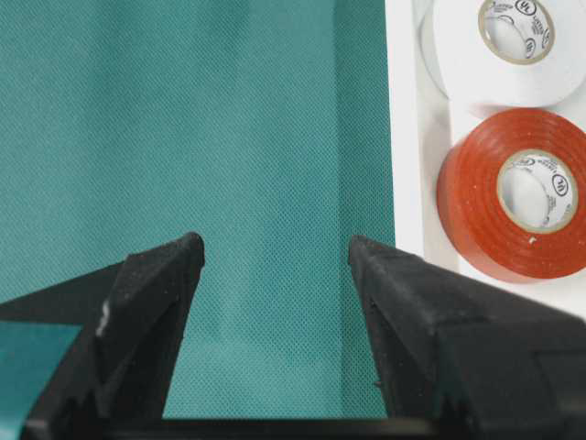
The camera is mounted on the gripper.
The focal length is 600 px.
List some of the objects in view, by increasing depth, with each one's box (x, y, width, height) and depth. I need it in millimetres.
- red electrical tape roll: [437, 109, 149, 173], 243 mm
- white electrical tape roll: [421, 0, 165, 115], 259 mm
- white box: [385, 0, 201, 318], 269 mm

